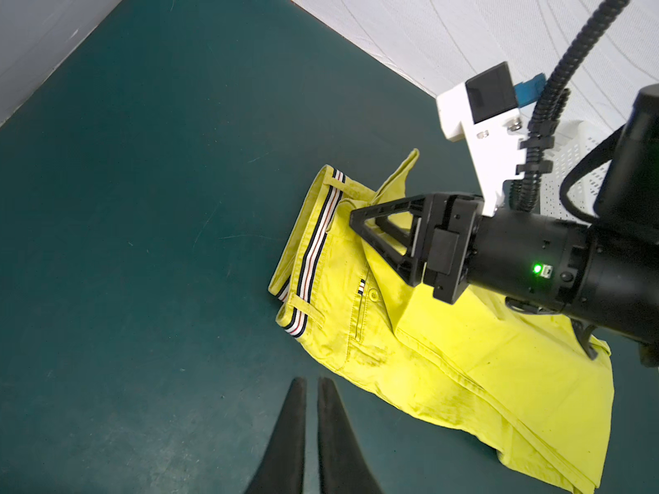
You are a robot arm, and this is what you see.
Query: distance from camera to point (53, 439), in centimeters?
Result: It's about 23 centimeters away.
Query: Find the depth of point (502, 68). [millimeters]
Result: Approximately 167 millimeters.
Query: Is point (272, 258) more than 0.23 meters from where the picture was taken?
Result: Yes
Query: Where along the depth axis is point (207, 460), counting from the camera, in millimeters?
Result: 270 millimeters from the camera.
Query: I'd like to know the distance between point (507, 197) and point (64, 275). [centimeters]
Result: Looks like 39 centimeters.
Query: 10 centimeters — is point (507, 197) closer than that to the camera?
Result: No
